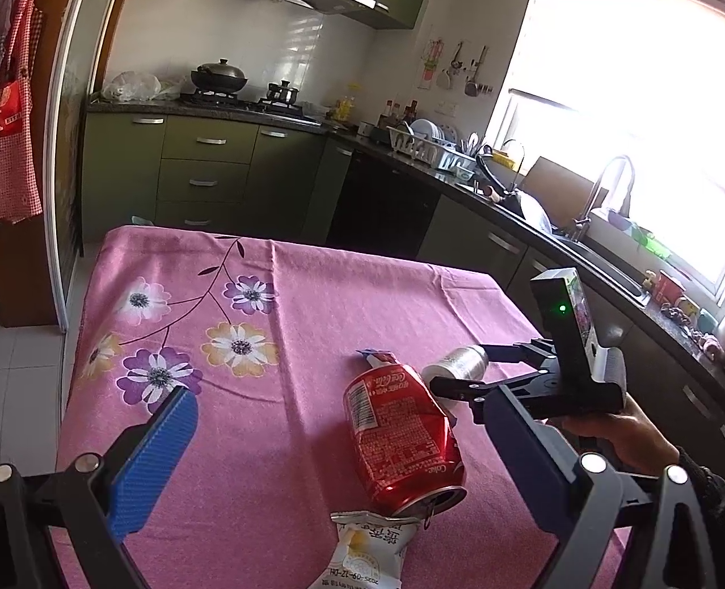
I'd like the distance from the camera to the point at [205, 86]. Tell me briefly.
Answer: Looks like 148.6 centimeters.
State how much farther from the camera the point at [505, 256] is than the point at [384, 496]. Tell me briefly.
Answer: About 87.7 centimeters further away.
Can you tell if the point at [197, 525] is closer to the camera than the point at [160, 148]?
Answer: yes
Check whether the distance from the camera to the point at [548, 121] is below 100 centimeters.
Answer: no
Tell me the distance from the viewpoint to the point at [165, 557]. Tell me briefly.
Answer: About 13.4 centimeters.
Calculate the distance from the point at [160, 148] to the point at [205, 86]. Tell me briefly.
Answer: 46.6 centimeters
